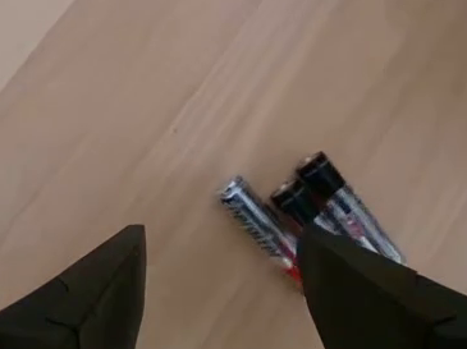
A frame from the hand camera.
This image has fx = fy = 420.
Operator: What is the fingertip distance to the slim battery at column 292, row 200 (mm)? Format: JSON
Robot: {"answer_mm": 27}
